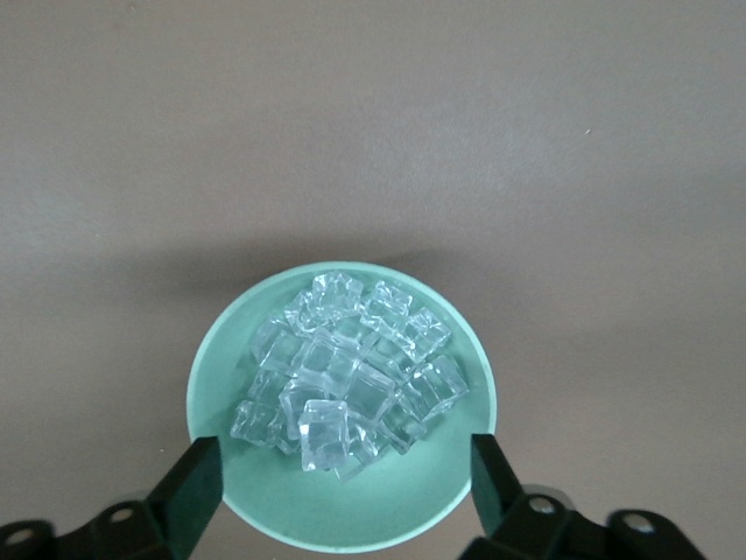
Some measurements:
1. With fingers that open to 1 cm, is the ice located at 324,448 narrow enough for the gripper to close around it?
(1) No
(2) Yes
(1) No
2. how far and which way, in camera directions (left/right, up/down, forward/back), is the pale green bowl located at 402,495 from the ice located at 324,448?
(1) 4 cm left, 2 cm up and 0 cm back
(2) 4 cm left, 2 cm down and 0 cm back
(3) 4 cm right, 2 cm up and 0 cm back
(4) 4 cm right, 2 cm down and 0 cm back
(4) 4 cm right, 2 cm down and 0 cm back
